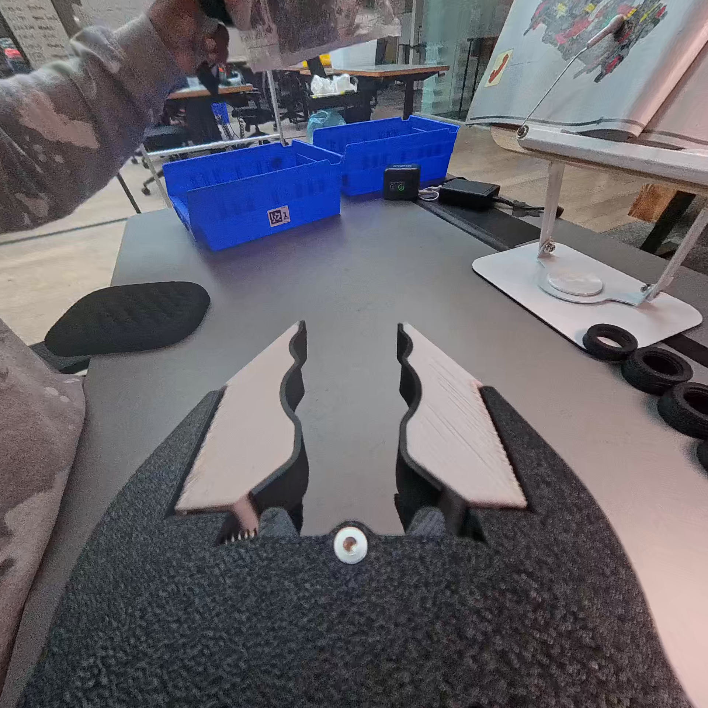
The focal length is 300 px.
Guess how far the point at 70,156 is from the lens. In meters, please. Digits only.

0.378

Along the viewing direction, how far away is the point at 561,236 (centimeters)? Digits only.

49.2

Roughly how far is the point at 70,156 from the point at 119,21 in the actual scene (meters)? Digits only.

2.172

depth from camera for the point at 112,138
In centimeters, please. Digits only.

39.6

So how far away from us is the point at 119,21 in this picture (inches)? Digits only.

63.2

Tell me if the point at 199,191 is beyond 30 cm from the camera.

Yes

